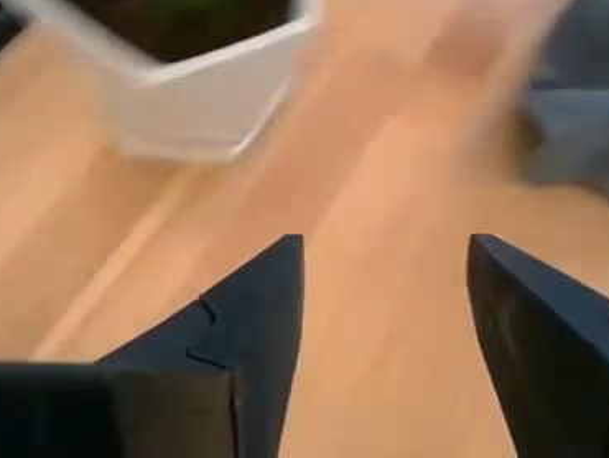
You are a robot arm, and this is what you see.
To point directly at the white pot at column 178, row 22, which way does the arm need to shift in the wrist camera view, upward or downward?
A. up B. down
A.
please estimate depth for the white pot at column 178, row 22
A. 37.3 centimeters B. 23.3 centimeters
B.
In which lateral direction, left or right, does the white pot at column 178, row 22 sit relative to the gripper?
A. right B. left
B.
